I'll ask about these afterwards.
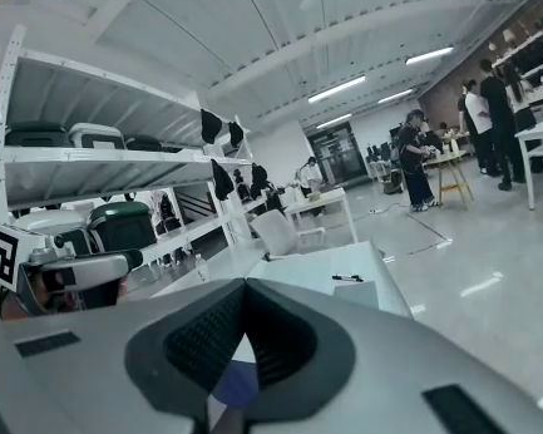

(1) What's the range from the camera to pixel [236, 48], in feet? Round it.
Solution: about 6 feet
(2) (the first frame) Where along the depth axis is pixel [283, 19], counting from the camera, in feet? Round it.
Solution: about 5 feet
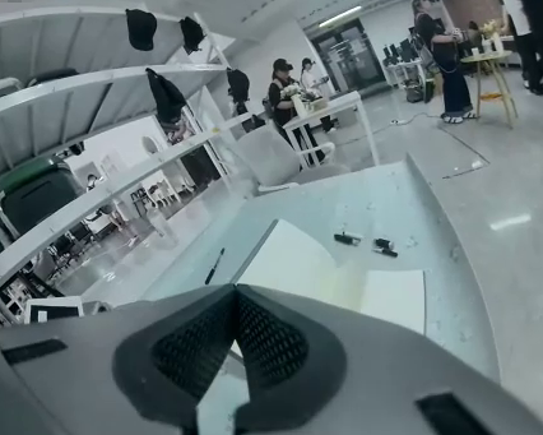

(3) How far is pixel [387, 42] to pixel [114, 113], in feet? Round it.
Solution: about 20 feet
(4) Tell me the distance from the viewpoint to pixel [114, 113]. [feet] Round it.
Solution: about 3 feet
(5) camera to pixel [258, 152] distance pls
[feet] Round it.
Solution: about 4 feet
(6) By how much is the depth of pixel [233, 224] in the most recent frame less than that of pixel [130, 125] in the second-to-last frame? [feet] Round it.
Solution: 1 foot
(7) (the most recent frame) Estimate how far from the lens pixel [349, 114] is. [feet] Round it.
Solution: about 12 feet
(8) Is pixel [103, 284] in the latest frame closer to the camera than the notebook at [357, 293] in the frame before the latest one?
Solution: no
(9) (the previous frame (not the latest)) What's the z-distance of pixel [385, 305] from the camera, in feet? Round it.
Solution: about 2 feet
